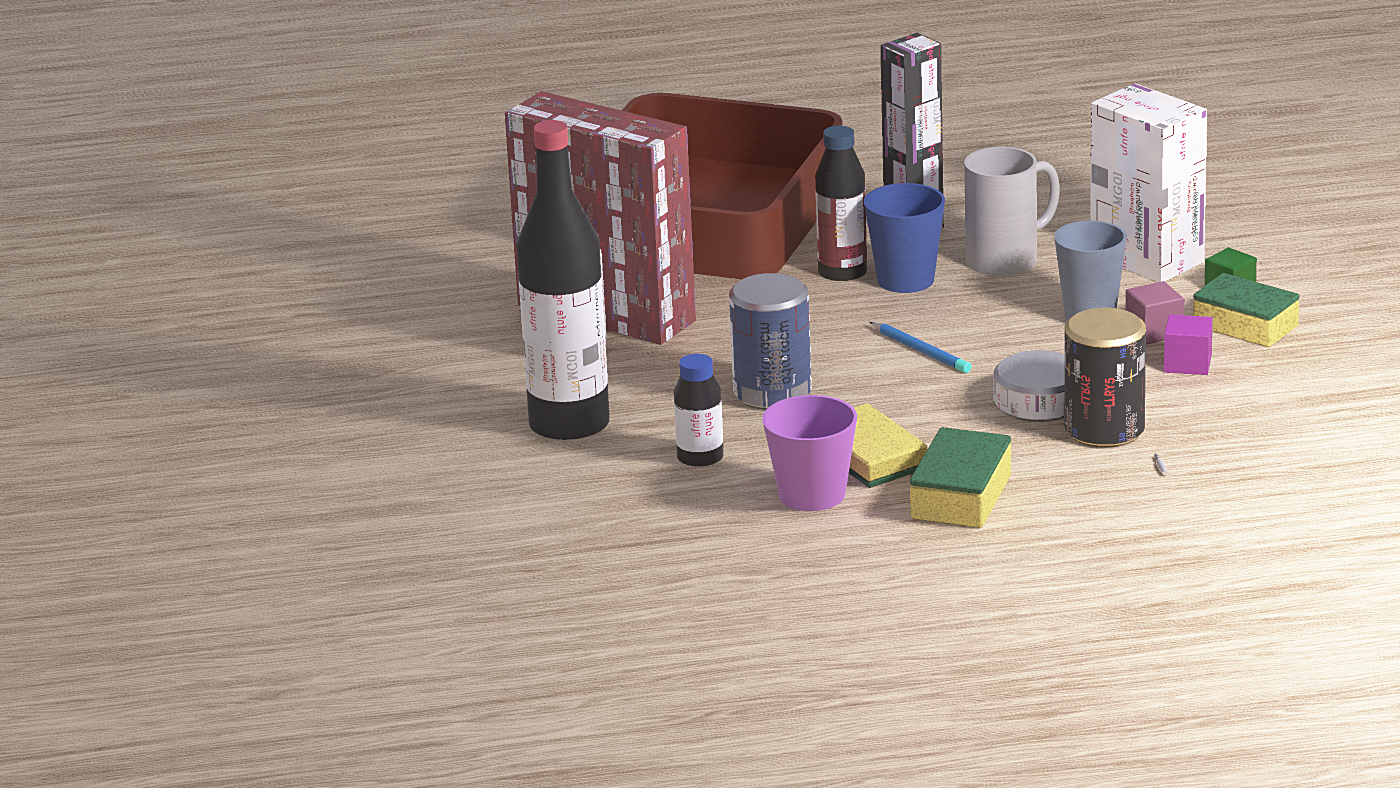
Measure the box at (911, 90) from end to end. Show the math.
Real span ≈ 15.0 cm
Endpoints: (910, 35), (913, 182)
Span in the image = sqrt((913 - 910)^2 + (182 - 35)^2) = 147 px
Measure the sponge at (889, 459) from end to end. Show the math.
Real span ≈ 6.3 cm
Endpoints: (854, 435), (909, 474)
Span in the image = sqrt((909 - 854)^2 + (474 - 435)^2) = 67 px
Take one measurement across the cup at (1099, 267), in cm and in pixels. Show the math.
Real span ≈ 6.1 cm
Endpoints: (1059, 273), (1122, 264)
Span in the image = sqrt((1122 - 1059)^2 + (273 - 264)^2) = 64 px
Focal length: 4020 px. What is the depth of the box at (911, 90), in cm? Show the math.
Distance from the camera = focal length * real span / span in the image = 4020 * 15.0 / 147 = 410.2 cm
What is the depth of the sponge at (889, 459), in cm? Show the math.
Distance from the camera = focal length * real span / span in the image = 4020 * 6.3 / 67 = 378.0 cm
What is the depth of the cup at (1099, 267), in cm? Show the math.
Distance from the camera = focal length * real span / span in the image = 4020 * 6.1 / 64 = 383.2 cm
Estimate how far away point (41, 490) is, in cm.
368.5
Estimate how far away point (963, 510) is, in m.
3.55
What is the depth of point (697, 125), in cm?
424.8
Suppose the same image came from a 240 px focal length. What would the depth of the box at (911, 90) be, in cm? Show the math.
Distance from the camera = focal length * real span / span in the image = 240 * 15.0 / 147 = 24.5 cm
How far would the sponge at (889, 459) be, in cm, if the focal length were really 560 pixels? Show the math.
Distance from the camera = focal length * real span / span in the image = 560 * 6.3 / 67 = 52.7 cm
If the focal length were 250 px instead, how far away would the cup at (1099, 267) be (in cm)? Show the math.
Distance from the camera = focal length * real span / span in the image = 250 * 6.1 / 64 = 23.8 cm
